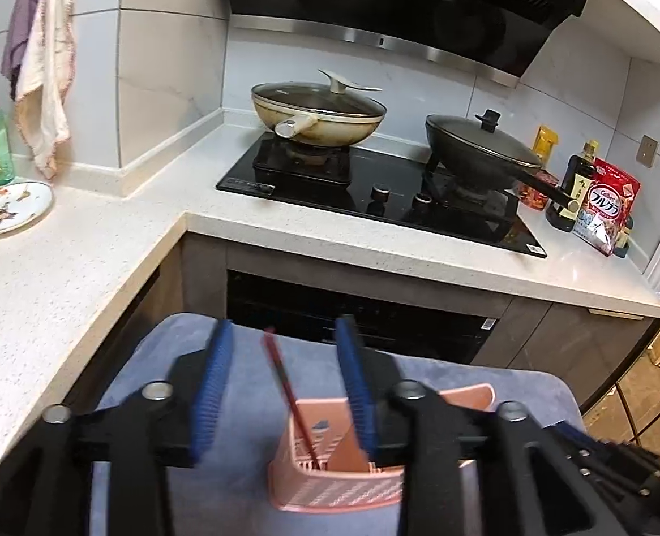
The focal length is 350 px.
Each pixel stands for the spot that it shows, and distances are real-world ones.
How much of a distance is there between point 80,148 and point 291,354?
1.813 ft

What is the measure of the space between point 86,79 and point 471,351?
1.00m

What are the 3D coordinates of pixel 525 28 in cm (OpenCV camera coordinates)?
(56.4, -61.9, 67.0)

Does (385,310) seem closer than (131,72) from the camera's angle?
No

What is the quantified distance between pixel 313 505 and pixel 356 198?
1.958ft

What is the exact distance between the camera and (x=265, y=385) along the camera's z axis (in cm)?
41.4

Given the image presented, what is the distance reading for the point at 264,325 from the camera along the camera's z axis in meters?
0.76

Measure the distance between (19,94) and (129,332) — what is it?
1.574 feet

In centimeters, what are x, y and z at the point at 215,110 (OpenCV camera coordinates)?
(-35.3, -49.5, 97.2)

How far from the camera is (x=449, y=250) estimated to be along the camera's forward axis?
65.3 centimetres

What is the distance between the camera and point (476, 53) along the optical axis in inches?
31.70

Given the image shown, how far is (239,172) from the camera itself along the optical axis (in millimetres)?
730

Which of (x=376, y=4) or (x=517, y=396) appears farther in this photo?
(x=376, y=4)

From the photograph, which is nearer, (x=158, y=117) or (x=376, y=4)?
(x=158, y=117)

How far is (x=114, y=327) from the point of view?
40.6cm

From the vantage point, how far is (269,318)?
745mm

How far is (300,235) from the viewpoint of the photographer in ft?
1.96
